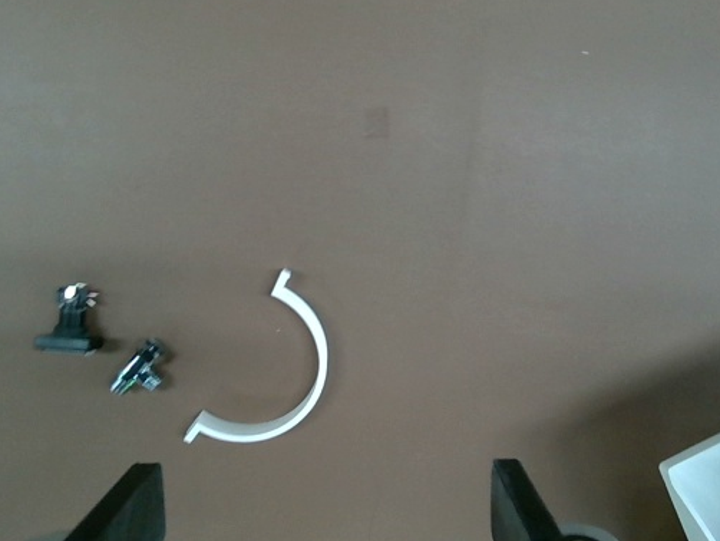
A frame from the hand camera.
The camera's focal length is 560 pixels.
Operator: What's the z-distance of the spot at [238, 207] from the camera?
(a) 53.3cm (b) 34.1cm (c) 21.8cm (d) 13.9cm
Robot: (a)
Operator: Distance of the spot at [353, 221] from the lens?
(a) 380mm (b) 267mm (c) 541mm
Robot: (c)
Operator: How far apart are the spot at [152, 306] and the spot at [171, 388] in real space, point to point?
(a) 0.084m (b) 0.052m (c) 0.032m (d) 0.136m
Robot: (a)
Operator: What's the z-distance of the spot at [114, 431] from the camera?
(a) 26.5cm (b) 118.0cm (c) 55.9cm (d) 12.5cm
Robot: (c)
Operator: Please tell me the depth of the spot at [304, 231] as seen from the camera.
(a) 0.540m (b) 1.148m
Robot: (a)
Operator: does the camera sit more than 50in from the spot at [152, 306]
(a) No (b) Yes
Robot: (a)
